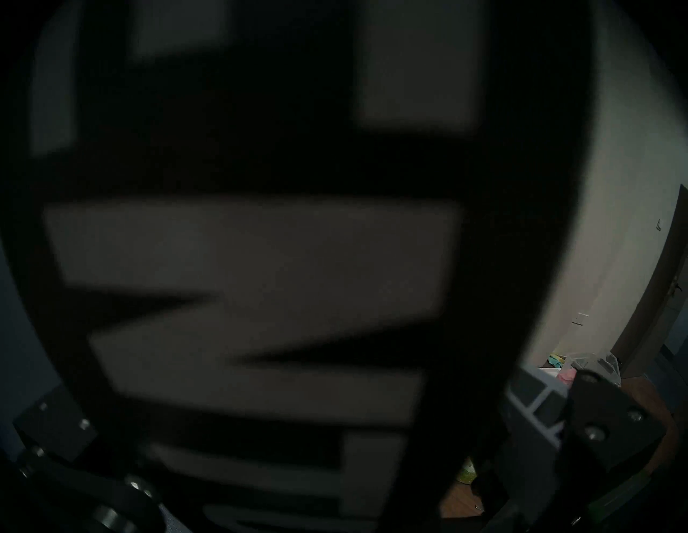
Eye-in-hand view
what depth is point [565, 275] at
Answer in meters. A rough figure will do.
1.5 m.
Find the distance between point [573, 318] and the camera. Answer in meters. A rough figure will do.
1.6 m.
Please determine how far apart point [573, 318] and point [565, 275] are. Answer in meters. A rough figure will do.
0.4 m.
